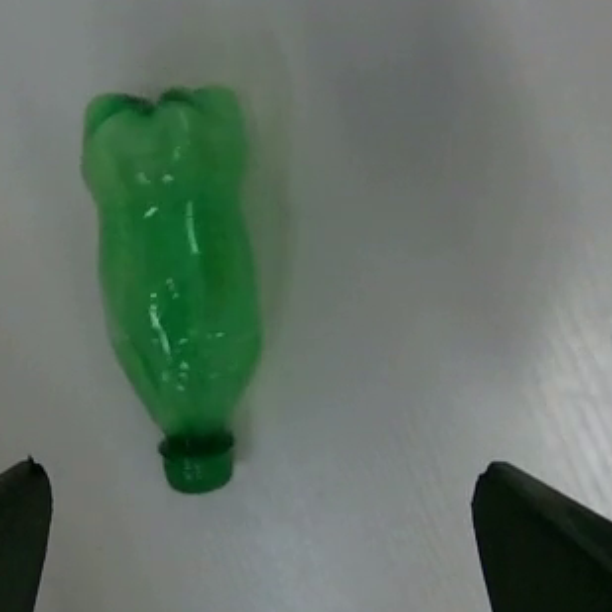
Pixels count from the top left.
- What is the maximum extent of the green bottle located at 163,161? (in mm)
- 156 mm.
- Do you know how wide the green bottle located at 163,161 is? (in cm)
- 5.9 cm wide.
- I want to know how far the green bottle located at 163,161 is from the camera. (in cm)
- 27.9 cm.
